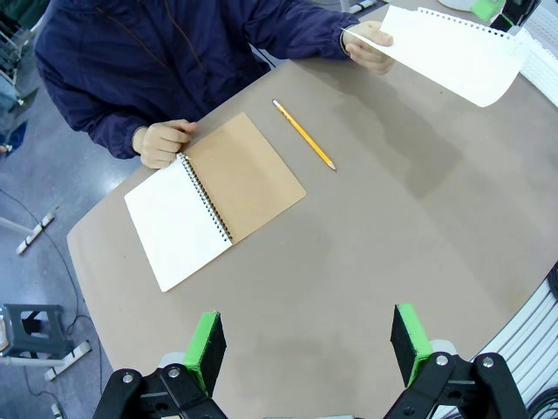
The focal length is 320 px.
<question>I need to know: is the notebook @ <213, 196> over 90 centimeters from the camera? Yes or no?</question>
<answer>no</answer>
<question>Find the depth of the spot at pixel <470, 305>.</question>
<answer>36.9 centimeters</answer>
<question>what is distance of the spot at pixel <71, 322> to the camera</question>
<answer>147.9 centimeters</answer>
